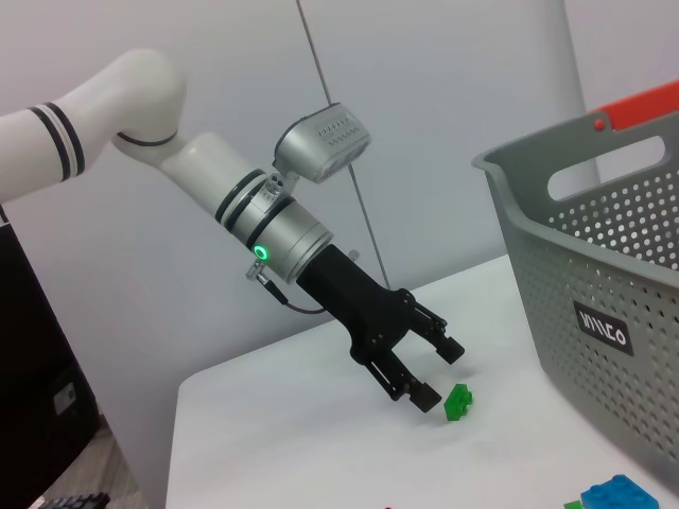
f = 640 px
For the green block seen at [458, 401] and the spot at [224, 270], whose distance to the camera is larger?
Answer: Farther: the spot at [224, 270]
